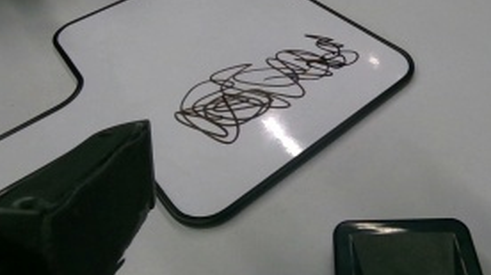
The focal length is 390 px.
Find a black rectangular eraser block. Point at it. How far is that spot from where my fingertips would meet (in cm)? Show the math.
Where the fingertips would meet: at (321, 128), depth ≈ 11.2 cm
Black rectangular eraser block: at (413, 270), depth ≈ 12.9 cm
Forward = object depth − fingertip depth = 12.9 − 11.2 = 1.7 cm
Right of the fingertips ≈ 3.2 cm
Down from the fingertips ≈ 4.9 cm
Total distance = √(forward² + right² + down²) = √(1.7² + 3.2² + 4.9²) = 6.1 cm
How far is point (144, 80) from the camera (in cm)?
23.7
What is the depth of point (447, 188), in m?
0.179
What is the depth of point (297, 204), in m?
0.178
